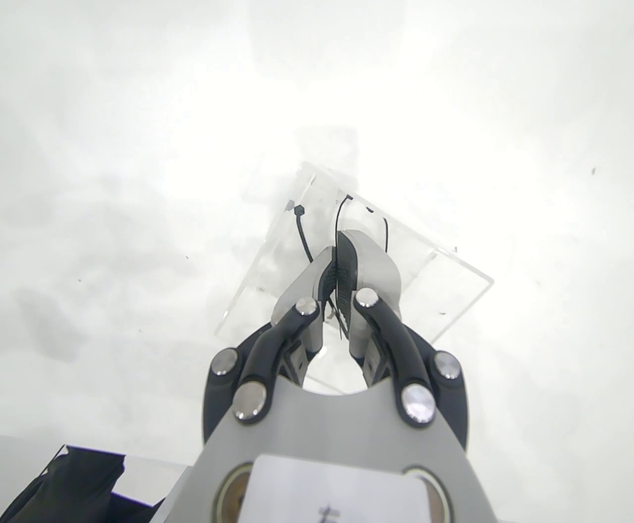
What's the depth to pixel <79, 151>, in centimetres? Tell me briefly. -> The camera is separated from pixel <79, 151> by 11.9cm.
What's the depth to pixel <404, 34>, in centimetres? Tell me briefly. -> The camera is separated from pixel <404, 34> by 9.9cm.
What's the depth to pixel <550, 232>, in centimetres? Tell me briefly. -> The camera is separated from pixel <550, 232> by 12.8cm.
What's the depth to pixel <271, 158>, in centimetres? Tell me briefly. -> The camera is separated from pixel <271, 158> by 11.8cm.
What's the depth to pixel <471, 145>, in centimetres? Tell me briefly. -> The camera is separated from pixel <471, 145> by 11.3cm.
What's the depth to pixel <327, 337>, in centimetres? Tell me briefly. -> The camera is separated from pixel <327, 337> by 15.7cm.
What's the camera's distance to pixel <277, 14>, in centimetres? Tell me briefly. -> Measured from the camera, pixel <277, 14> is 9.7cm away.
